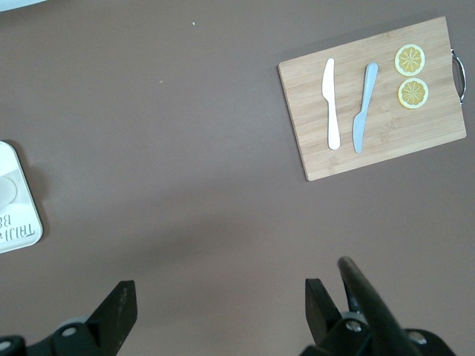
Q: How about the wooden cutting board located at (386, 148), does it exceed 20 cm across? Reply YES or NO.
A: YES.
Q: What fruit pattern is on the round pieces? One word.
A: Citrus
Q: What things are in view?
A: A wooden board with a metal handle, two plastic-looking knives, two round citrus slices, a white object with lettering, and black gripper parts.
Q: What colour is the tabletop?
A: greyish brown
